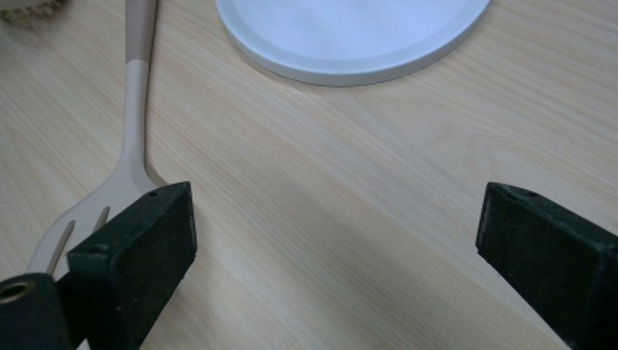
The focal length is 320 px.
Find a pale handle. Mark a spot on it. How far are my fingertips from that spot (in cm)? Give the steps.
Where the fingertips would meet: at (333, 193), depth ≈ 11.2 cm
Pale handle: at (140, 51), depth ≈ 23.3 cm
Forward = object depth - fingertip depth = 23.3 - 11.2 = 12.1 cm
Right of the fingertips ≈ -13.3 cm
Down from the fingertips ≈ -9.8 cm
Total distance = √(forward² + right² + down²) = √(12.1² + (-13.3)² + (-9.8)²) = 20.5 cm
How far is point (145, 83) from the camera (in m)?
0.230
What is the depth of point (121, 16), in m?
0.262
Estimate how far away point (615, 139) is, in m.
0.177
